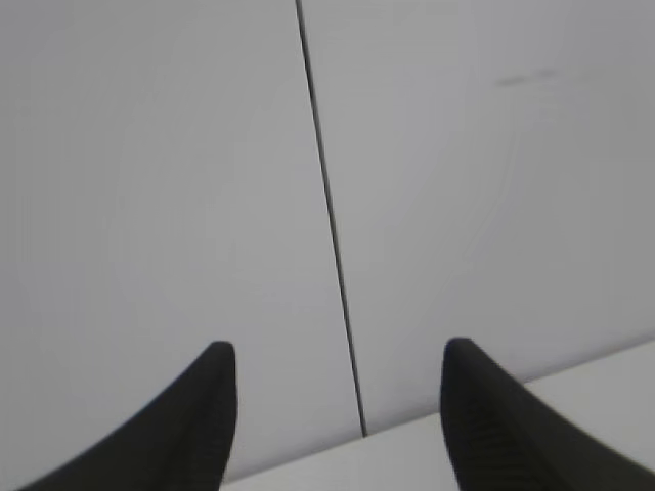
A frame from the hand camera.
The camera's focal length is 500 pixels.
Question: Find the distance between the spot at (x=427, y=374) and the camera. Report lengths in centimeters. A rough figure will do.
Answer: 39 centimeters from the camera.

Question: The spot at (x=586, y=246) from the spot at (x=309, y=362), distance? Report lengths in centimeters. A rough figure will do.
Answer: ~23 centimeters

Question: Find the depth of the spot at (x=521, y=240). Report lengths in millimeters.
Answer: 378 millimeters.

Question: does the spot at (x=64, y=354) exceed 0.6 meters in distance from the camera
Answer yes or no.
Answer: No

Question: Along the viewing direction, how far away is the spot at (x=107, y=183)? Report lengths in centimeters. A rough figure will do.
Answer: The camera is 29 centimeters from the spot at (x=107, y=183).

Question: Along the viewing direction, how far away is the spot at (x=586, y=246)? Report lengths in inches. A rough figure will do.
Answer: About 16 inches from the camera.

